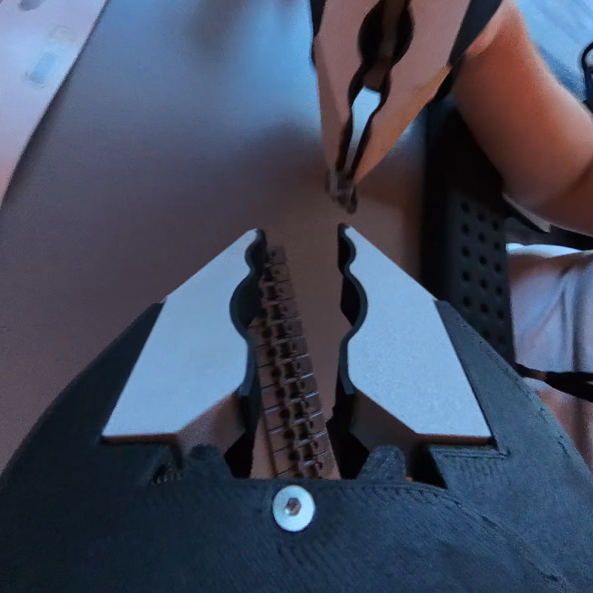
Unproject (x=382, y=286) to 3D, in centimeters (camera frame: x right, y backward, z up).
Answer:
(2.4, -9.9, 0.3)

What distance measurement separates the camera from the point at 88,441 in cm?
6.6

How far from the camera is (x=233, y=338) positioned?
3.34 inches

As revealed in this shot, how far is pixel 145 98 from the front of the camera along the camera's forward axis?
8.20 inches

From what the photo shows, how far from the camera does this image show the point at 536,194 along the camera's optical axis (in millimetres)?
339

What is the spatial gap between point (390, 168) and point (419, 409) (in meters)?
0.273

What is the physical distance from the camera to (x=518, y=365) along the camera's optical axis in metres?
0.324

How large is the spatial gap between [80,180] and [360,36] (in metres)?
0.159

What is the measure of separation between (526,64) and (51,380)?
0.379m

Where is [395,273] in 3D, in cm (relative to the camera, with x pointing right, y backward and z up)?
(2.9, -10.4, 0.7)

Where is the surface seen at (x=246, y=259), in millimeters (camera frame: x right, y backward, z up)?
(-16, -111, 12)

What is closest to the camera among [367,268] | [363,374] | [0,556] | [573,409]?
[0,556]

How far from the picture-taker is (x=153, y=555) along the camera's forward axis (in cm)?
5.0

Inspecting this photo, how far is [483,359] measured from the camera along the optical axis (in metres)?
0.078

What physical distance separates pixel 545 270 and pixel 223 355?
42.2 cm

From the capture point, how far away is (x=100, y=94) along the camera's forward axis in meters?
0.197

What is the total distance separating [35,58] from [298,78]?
0.172 meters

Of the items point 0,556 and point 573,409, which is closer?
point 0,556

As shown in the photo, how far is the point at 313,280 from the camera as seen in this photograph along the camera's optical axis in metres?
0.246

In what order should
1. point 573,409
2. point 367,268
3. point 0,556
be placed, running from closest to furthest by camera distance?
point 0,556
point 367,268
point 573,409

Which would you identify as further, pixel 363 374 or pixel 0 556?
pixel 363 374

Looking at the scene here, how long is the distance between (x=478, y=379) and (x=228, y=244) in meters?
0.175
